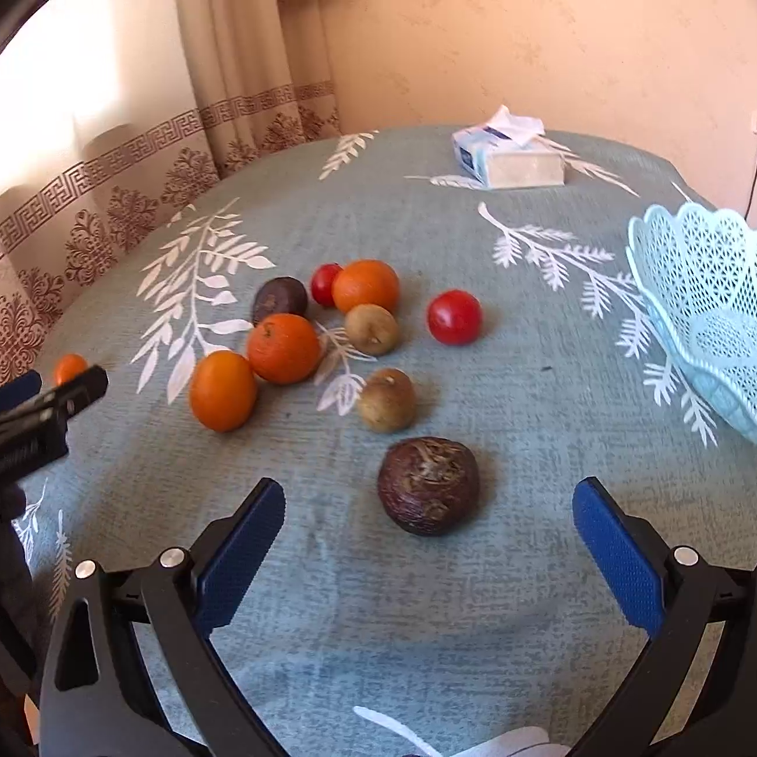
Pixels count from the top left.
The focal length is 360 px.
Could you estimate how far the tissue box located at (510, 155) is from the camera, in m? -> Roughly 0.299 m.
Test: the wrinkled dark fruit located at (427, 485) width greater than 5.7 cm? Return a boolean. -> False
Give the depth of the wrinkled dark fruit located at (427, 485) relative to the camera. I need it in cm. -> The camera is 11.8 cm from the wrinkled dark fruit located at (427, 485).
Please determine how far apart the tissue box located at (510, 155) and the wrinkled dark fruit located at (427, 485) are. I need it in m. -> About 0.330 m.
